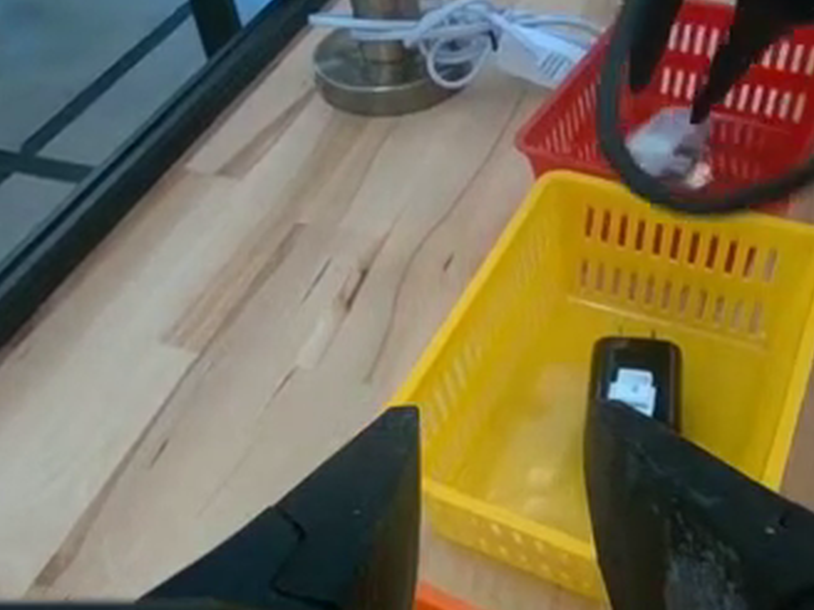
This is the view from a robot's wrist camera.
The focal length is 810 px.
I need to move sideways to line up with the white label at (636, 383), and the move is 2.3 in right.
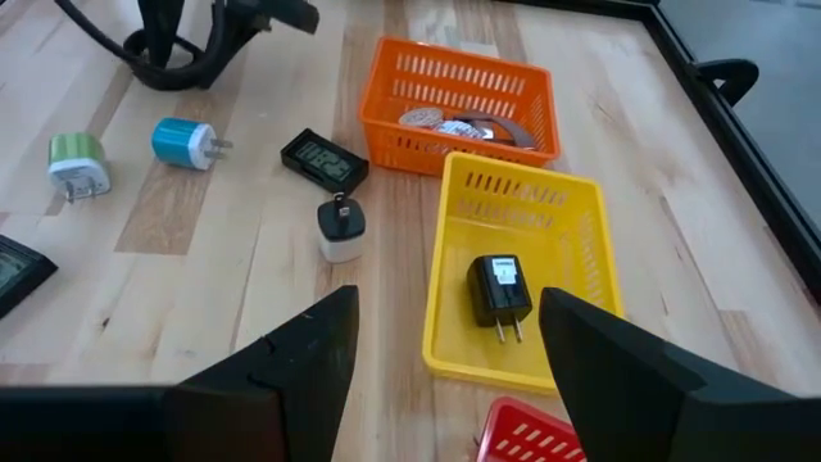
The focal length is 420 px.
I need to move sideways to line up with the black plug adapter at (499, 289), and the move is 1.7 in right.
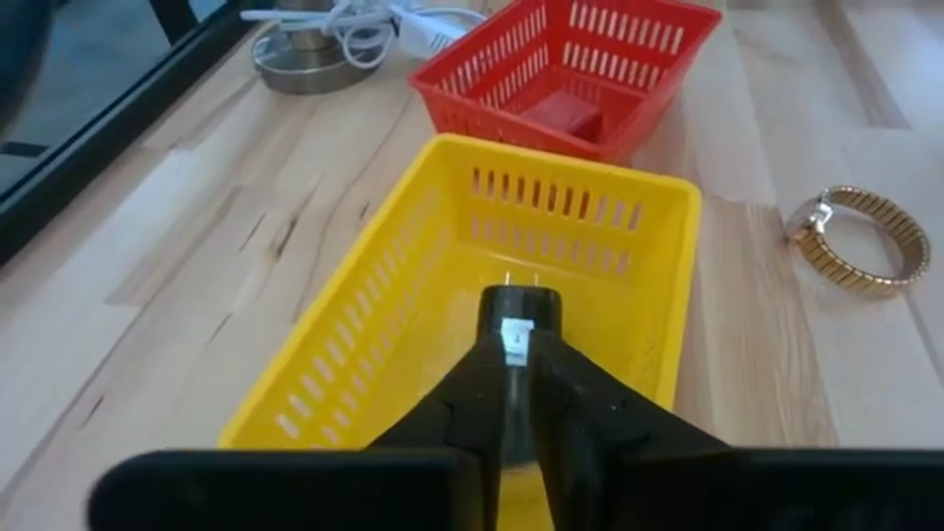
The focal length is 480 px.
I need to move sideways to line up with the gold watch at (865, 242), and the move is 7.1 in right.
